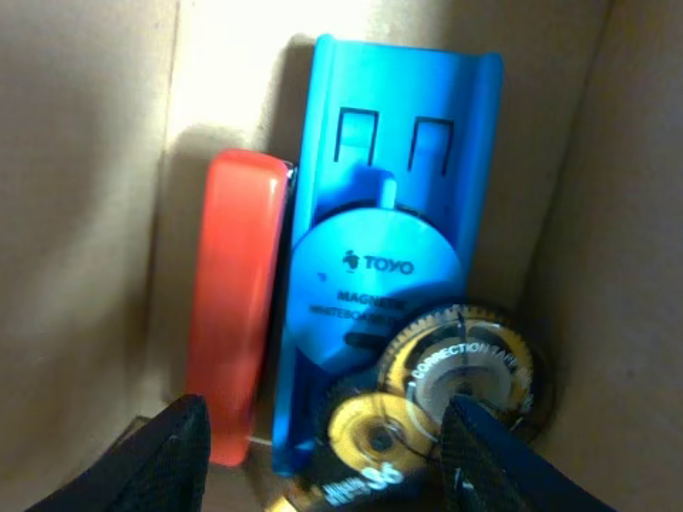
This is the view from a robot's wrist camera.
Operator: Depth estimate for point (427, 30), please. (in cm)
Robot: 14
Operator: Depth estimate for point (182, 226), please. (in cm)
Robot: 16
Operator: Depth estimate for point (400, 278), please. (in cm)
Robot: 13
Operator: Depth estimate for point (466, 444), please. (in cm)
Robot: 8
